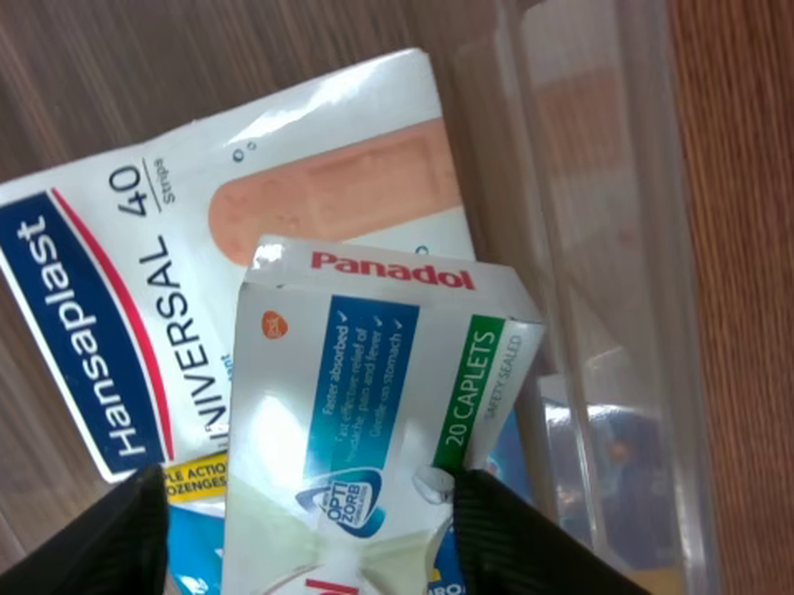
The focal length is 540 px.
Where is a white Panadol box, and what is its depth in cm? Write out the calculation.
Pixel: (386, 337)
Endpoints: (233, 413), (493, 440)
Size in pixels = sqrt((493 - 233)^2 + (440 - 413)^2) = 261 px
Physical size ≈ 4.6 cm
Distance from the camera = focal length * physical size / size in pixels = 540 * 4.6 / 261 = 9.5 cm
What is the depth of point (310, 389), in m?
0.093
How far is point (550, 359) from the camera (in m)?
0.165
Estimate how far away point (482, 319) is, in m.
0.085
